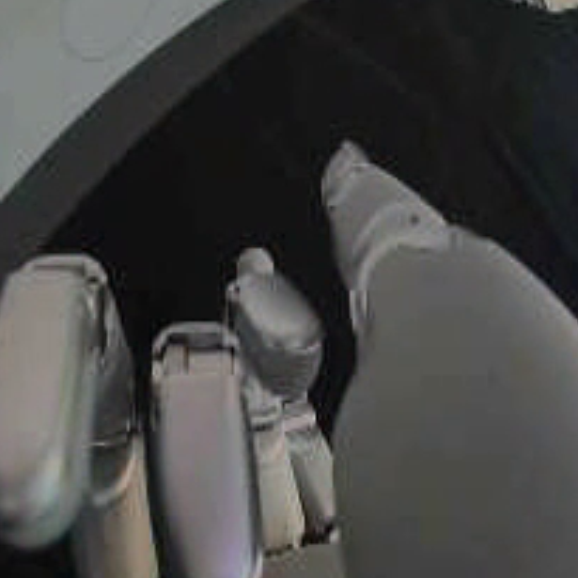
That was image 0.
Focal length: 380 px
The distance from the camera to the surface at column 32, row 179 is 8in.
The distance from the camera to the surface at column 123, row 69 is 8in.
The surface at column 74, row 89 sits 7in from the camera.
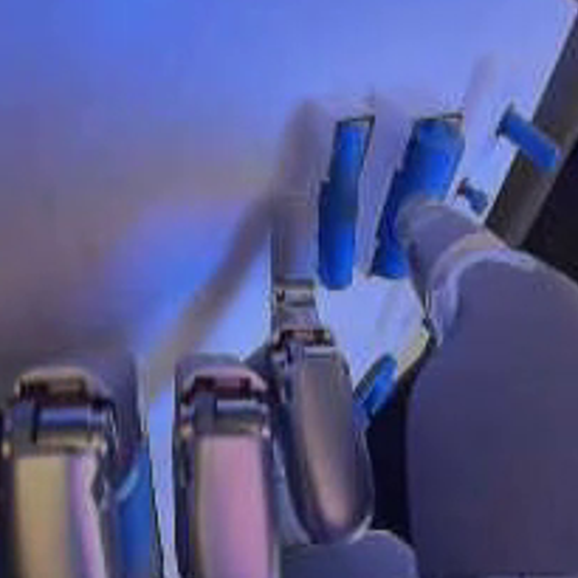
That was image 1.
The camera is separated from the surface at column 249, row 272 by 6in.
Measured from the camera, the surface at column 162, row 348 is 5in away.
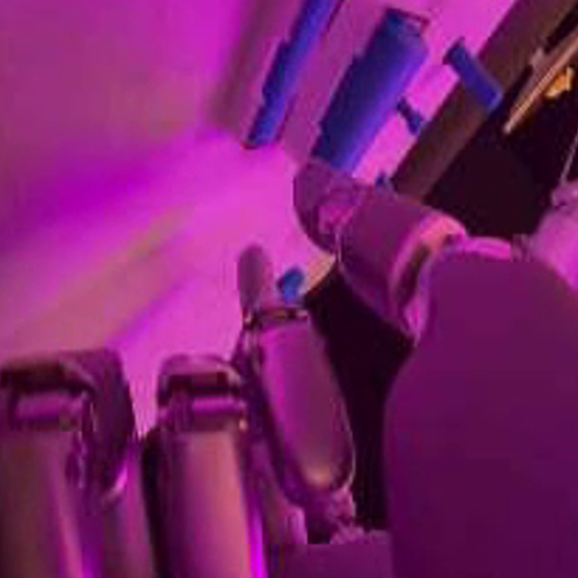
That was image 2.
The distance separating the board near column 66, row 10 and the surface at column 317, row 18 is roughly 3in.
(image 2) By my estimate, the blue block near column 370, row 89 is 5in from the camera.
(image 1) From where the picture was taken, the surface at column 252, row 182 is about 5in away.
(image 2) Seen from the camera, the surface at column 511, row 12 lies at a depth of 11in.
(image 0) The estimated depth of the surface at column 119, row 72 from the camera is 8in.
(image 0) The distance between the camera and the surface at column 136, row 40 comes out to 8in.
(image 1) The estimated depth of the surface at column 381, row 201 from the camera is 6in.
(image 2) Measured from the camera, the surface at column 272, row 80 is 5in away.
